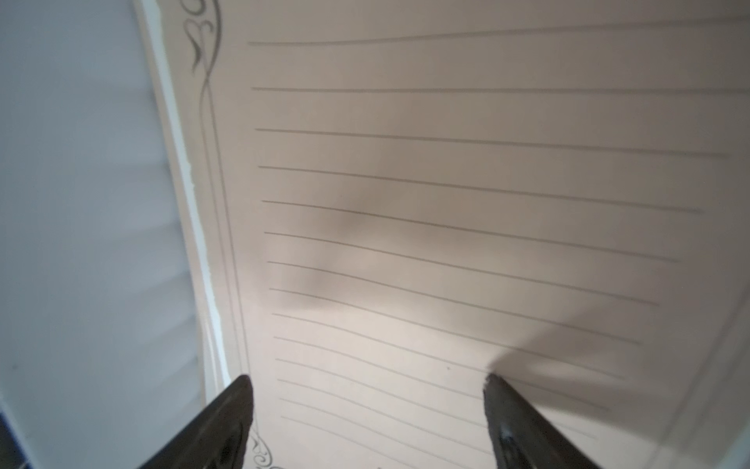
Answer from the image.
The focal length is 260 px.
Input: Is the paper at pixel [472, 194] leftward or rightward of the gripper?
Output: Right, judging by the image.
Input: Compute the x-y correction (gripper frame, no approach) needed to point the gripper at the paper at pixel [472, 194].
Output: Go 3.1 cm right and 6.3 cm up.
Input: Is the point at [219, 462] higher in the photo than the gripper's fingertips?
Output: No.
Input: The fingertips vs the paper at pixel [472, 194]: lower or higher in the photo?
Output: In the photo, the fingertips appear lower than the paper at pixel [472, 194].
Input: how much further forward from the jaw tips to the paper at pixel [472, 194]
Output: 1.2 cm along the approach axis.
